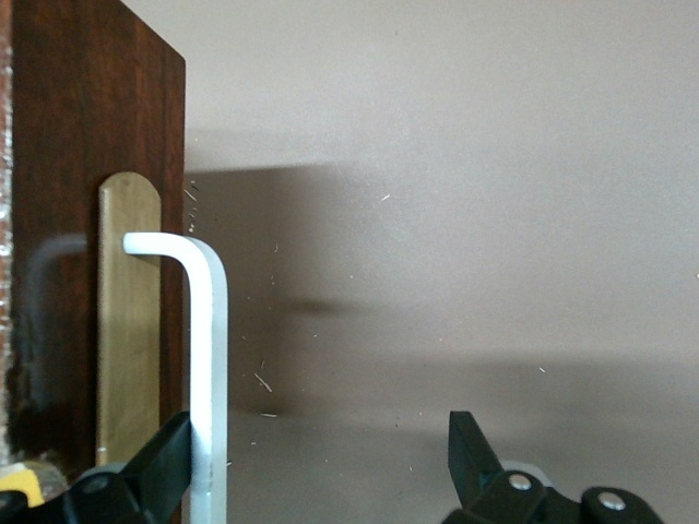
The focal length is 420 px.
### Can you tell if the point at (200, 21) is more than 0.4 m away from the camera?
nope

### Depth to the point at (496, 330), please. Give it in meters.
0.258

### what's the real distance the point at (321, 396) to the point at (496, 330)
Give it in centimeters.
12.0

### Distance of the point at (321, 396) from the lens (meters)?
0.281

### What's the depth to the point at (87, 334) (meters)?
0.142

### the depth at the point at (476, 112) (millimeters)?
260

